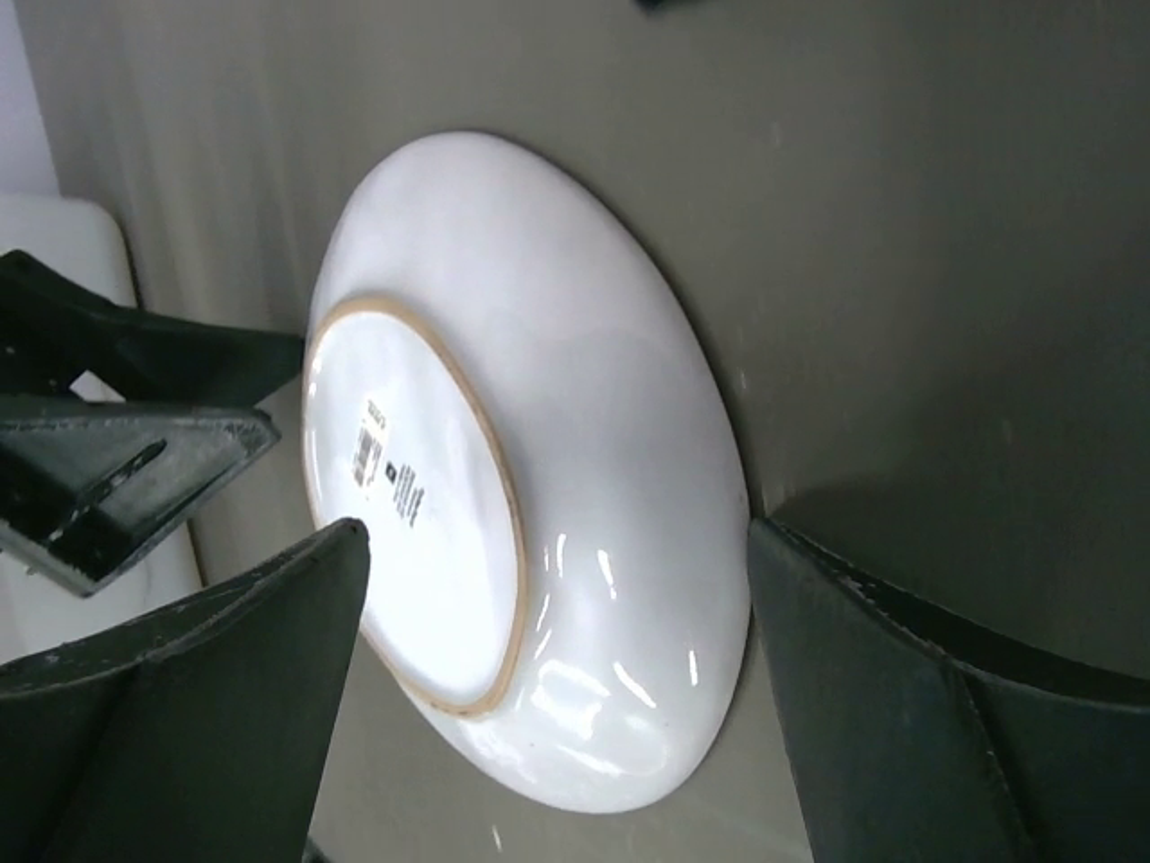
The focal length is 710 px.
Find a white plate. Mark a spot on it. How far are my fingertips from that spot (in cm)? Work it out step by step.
Where the fingertips would meet: pixel (557, 533), depth ≈ 14.9 cm
White plate: pixel (516, 418), depth ≈ 16.3 cm
Ahead = object depth − fingertip depth = 16.3 − 14.9 = 1.4 cm
Right of the fingertips ≈ -1.0 cm
Down from the fingertips ≈ -2.5 cm
Distance = √(ahead² + right² + down²) = √(1.4² + (-1.0)² + (-2.5)²) = 3.0 cm
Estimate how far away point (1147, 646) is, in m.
0.106
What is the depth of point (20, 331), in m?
0.269
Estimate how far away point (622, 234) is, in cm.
15.8
